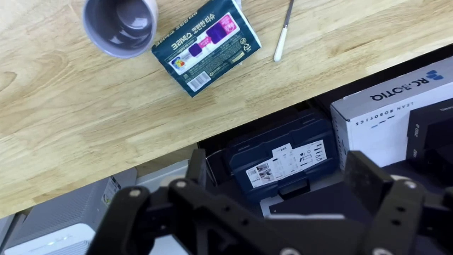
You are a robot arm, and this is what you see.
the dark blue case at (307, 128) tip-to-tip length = 37.7cm.
